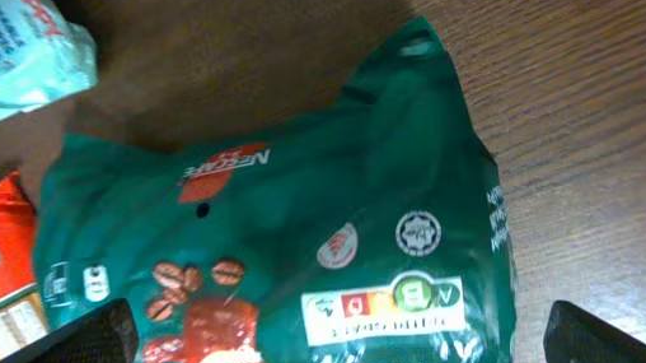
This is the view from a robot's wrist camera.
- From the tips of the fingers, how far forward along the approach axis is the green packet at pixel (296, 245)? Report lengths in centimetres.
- approx. 4.0 cm
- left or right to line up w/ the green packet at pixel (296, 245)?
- left
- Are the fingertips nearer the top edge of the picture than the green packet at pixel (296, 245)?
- no
